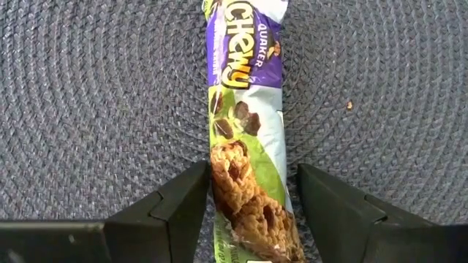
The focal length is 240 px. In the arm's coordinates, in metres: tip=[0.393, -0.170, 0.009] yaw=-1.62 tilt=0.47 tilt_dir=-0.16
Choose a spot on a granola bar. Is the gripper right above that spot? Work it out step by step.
Granola bar: at (245, 109)
Where the gripper would land: (257, 174)
Error right in the picture ≈ -0.007 m
Error up in the picture ≈ 0.027 m
Picture right, in the arm's axes = (cos(yaw), sin(yaw)) = (cos(-1.62), sin(-1.62)) = (-0.049, -0.999)
Picture up, in the arm's axes = (-sin(yaw), cos(yaw)) = (0.999, -0.049)
Move = error right × picture right + error up × picture up = -0.007 × (-0.049, -0.999) + 0.027 × (0.999, -0.049) = (0.027, 0.006) m
Goal = tip + move = (0.393, -0.170) + (0.027, 0.006) = (0.420, -0.164) m
Distance to move = √(0.027² + 0.006²) = 0.028 m
Lined up (within 0.02 m)? 0.028 ≥ 0.02, so no
